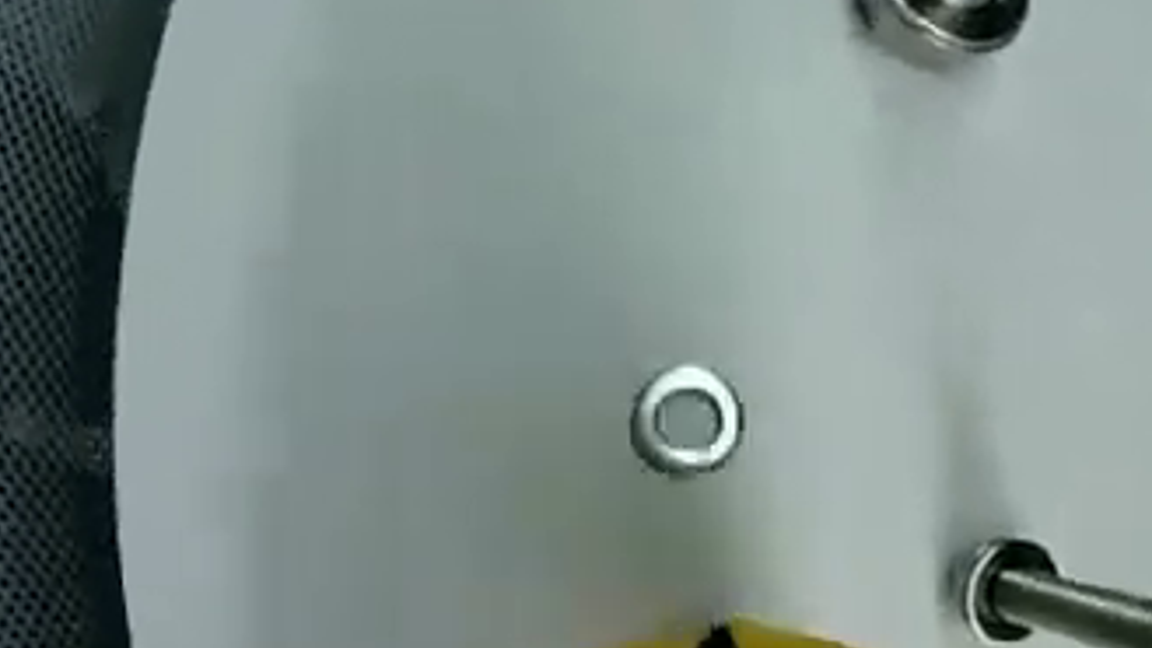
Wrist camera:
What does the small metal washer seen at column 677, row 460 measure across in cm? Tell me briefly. Best guess: 1.9 centimetres.
